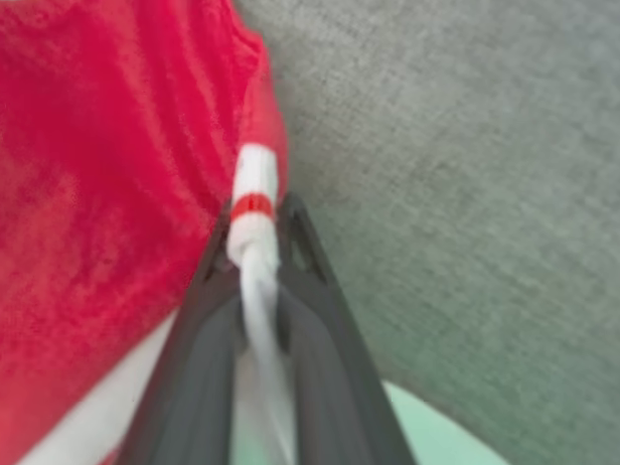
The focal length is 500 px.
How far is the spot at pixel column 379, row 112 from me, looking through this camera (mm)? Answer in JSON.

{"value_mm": 92}

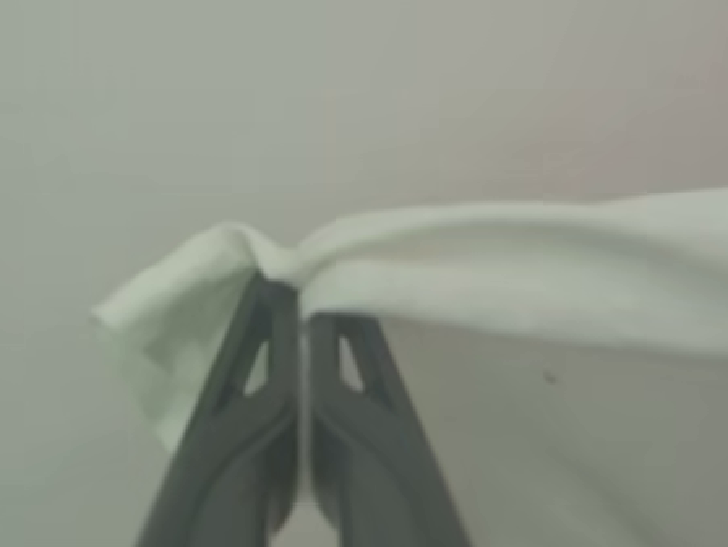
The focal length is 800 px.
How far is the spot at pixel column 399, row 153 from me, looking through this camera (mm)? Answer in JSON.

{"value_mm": 291}

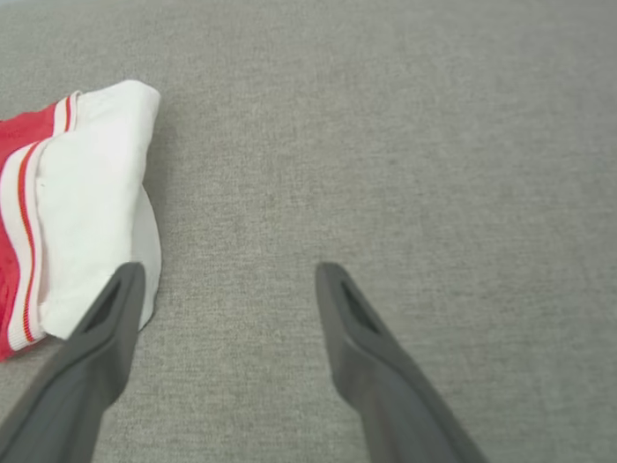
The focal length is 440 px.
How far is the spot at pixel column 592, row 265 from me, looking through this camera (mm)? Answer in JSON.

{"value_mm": 195}

